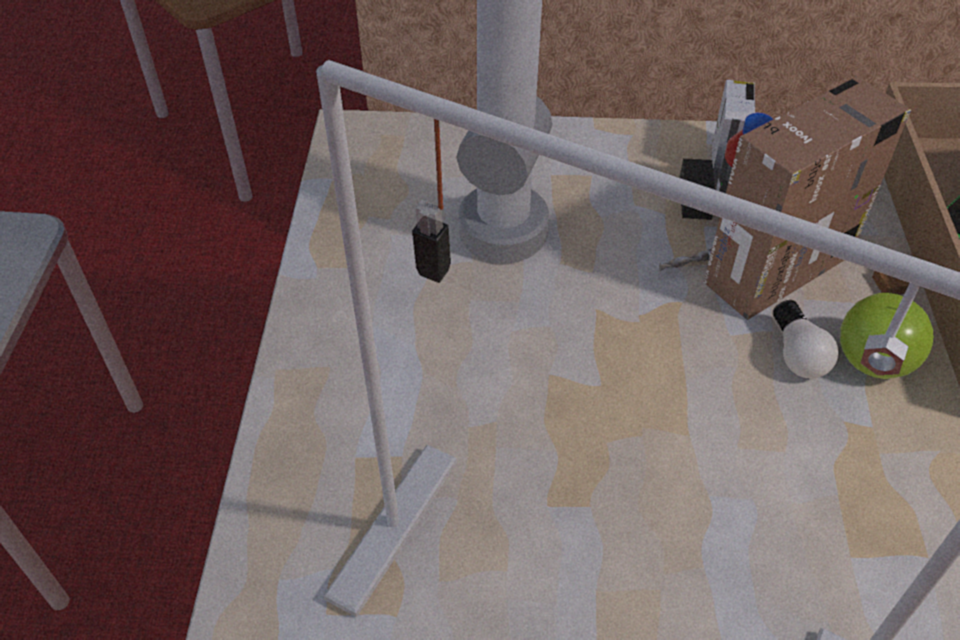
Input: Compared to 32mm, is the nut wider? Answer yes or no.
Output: no
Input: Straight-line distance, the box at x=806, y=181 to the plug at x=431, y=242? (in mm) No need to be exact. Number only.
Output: 460
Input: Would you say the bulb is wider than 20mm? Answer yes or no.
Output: yes
